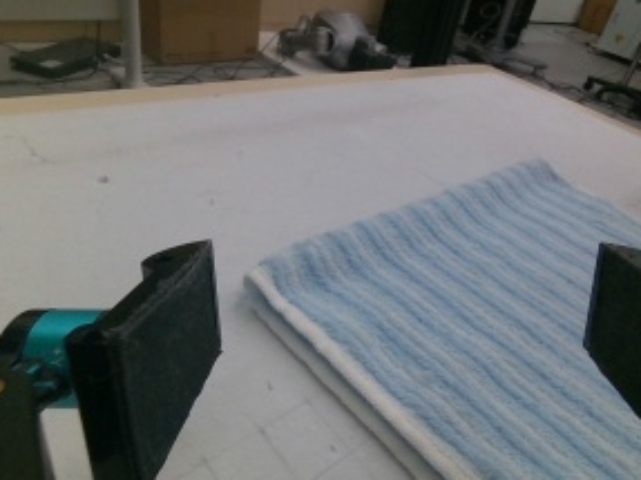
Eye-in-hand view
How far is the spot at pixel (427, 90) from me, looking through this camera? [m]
0.503 metres
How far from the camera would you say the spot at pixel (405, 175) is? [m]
0.333 metres
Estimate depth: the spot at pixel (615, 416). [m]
0.186 metres
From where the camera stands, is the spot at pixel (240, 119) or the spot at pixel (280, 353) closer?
the spot at pixel (280, 353)
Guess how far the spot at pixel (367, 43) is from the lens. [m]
2.447 metres
